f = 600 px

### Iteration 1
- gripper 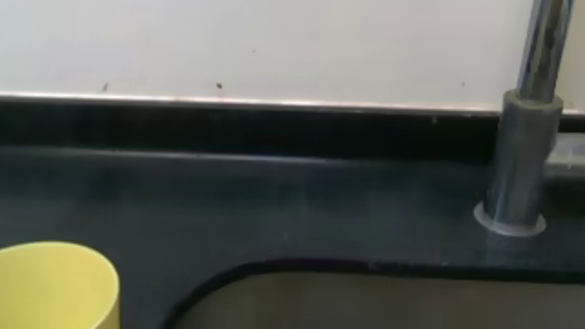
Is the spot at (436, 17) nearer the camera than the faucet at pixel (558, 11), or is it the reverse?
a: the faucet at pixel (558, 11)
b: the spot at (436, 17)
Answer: a: the faucet at pixel (558, 11)
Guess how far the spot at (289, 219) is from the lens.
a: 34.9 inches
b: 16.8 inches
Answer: b: 16.8 inches

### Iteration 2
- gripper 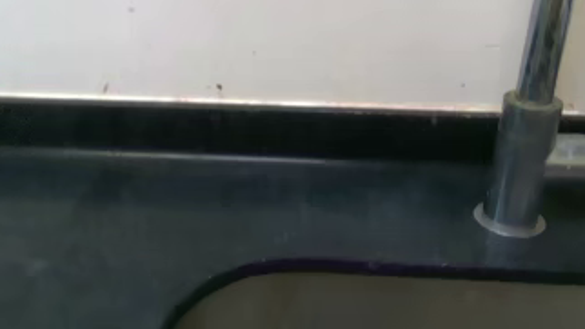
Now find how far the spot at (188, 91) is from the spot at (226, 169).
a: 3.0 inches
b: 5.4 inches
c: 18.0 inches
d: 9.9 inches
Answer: a: 3.0 inches
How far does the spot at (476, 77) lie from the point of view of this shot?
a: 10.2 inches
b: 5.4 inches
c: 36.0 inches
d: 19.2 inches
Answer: d: 19.2 inches
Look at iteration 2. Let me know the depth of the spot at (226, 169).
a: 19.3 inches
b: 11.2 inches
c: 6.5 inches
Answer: a: 19.3 inches
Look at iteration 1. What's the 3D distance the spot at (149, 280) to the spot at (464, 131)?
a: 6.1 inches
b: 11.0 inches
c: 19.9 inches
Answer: b: 11.0 inches

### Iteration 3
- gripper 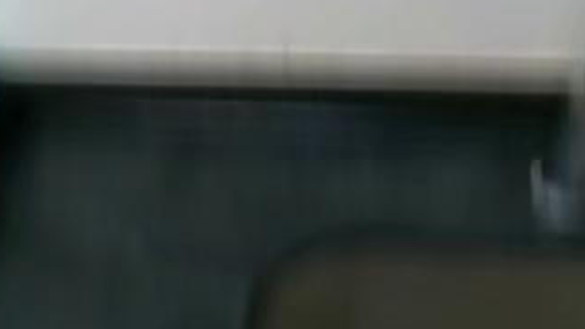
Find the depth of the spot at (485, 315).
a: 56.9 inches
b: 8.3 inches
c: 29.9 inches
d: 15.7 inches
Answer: d: 15.7 inches
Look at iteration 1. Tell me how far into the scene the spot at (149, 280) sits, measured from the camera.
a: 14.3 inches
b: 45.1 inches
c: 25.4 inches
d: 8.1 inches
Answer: a: 14.3 inches

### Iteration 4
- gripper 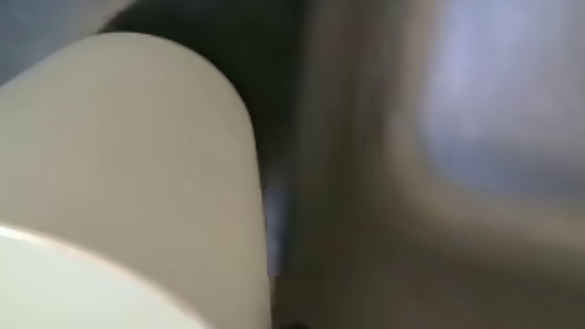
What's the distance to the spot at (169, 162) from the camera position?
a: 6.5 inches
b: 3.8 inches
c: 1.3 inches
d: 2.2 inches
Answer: b: 3.8 inches
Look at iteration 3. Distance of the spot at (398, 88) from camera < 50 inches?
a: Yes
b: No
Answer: a: Yes
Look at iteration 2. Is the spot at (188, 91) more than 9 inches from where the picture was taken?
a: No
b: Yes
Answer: b: Yes
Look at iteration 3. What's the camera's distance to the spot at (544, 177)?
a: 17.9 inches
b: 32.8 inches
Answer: a: 17.9 inches
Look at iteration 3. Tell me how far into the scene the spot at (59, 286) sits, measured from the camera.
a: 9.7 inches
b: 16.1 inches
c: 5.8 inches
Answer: b: 16.1 inches
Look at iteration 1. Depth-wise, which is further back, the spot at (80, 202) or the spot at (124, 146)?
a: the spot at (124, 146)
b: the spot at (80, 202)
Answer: a: the spot at (124, 146)
